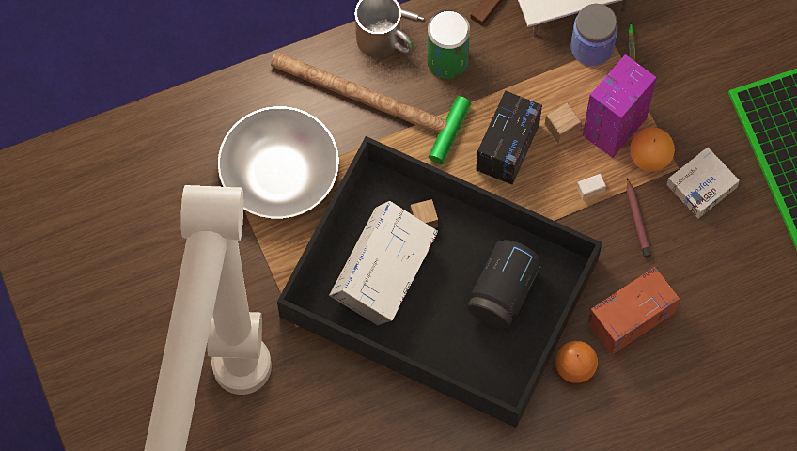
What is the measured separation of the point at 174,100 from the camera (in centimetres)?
363.0

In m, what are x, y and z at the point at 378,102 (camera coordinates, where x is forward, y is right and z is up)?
(3.599, -0.032, 0.193)

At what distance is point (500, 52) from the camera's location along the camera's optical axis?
143.98 inches

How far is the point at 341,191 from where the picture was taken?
349.3 centimetres

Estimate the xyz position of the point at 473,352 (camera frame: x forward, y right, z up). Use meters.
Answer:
(3.475, 0.114, -0.194)

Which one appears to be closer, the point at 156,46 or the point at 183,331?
the point at 183,331

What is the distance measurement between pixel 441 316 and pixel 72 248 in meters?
0.58

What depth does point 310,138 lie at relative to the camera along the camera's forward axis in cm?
358.7

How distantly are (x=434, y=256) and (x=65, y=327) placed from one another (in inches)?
22.72

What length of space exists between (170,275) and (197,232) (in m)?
0.63

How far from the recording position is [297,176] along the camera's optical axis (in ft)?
11.73

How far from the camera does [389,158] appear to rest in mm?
3540

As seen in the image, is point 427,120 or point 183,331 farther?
point 427,120

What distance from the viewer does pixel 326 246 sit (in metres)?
3.54

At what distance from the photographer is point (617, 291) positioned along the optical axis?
11.293ft

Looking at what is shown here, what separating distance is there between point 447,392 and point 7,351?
119.9 centimetres
